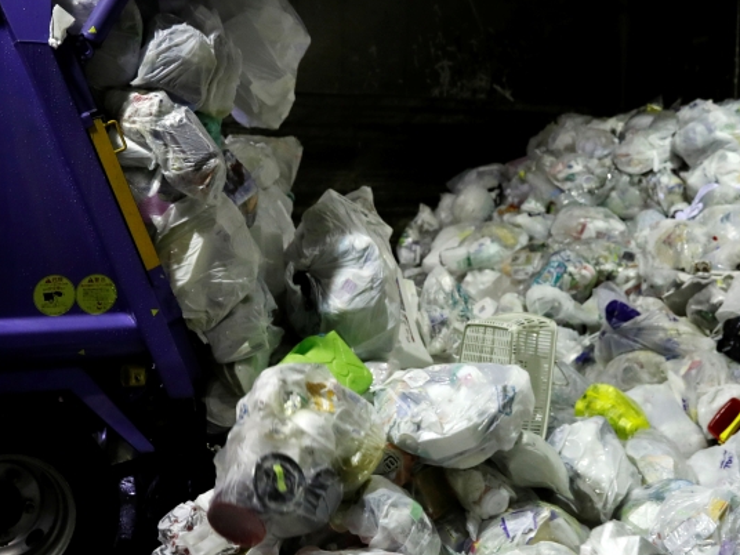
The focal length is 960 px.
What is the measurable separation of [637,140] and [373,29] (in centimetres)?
218

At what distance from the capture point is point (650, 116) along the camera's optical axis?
6618 mm

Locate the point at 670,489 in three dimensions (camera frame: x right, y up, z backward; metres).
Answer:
(0.95, -0.67, -3.01)

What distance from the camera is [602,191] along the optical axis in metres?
6.33

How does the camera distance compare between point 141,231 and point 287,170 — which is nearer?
point 141,231

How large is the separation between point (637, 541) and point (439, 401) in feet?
2.31

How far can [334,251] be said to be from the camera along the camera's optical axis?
3395 millimetres

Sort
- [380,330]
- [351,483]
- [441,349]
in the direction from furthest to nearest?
1. [441,349]
2. [380,330]
3. [351,483]

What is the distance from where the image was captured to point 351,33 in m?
7.18

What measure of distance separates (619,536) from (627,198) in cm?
398

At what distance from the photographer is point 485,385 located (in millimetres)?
2824

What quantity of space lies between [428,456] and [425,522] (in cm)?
21

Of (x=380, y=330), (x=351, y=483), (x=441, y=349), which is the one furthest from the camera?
(x=441, y=349)

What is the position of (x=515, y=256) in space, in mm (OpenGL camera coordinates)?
(891, 130, -5826)

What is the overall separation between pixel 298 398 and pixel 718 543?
1244mm

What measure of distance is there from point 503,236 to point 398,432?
3.44m

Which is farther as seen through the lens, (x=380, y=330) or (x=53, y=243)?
(x=380, y=330)

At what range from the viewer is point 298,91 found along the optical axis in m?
7.11

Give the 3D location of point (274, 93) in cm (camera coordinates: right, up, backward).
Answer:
(-32, 63, -328)

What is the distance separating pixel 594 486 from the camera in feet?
9.98

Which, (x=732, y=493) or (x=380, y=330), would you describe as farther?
(x=380, y=330)

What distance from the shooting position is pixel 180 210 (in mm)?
2865

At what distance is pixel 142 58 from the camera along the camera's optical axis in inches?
112
